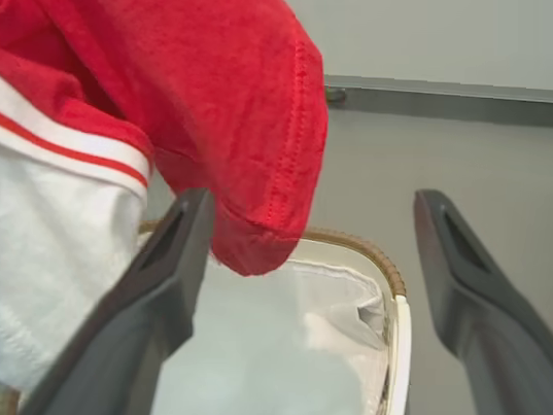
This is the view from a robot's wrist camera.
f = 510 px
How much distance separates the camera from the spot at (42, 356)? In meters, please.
0.164 meters.
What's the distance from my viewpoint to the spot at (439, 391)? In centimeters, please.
49.4 centimeters.
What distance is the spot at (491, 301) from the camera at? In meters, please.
0.078 meters.
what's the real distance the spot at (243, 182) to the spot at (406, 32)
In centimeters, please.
53.1 centimeters.
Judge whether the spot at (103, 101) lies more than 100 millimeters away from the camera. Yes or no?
Yes.
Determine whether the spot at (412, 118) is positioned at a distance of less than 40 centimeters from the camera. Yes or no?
No.
